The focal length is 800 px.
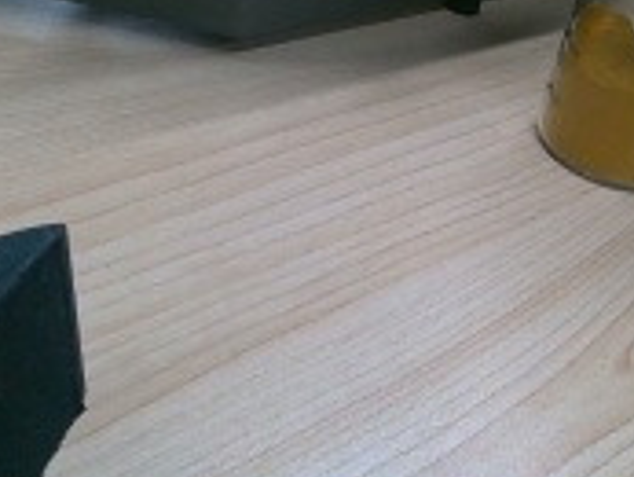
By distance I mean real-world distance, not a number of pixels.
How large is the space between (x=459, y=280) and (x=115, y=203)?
0.101 meters

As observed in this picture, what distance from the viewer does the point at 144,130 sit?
10.23 inches

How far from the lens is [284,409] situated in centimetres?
18.6

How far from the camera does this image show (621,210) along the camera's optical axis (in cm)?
26.3

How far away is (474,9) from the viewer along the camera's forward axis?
1.190ft

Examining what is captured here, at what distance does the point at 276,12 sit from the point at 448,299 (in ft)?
0.453

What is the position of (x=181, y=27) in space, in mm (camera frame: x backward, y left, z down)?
(-318, 54, -84)

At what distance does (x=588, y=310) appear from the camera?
225mm

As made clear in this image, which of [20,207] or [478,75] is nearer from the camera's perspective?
[20,207]

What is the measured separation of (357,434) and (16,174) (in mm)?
127

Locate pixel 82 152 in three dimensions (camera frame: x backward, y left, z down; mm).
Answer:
(-246, 72, -27)

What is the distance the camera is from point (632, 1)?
0.237 meters

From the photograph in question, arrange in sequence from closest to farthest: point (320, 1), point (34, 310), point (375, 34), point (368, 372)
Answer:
point (34, 310) < point (368, 372) < point (320, 1) < point (375, 34)

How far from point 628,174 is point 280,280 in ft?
0.429

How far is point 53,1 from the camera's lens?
32.0 centimetres

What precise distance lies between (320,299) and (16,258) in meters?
0.134

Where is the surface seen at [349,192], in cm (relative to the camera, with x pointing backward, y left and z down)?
(-25.1, -1.1, -1.5)

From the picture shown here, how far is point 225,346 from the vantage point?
197mm

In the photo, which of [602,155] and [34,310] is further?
[602,155]

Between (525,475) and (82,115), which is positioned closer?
(525,475)

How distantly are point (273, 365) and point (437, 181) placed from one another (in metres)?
0.098

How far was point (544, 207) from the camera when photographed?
26.0 centimetres

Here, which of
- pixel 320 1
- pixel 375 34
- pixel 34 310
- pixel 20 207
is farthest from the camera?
pixel 375 34
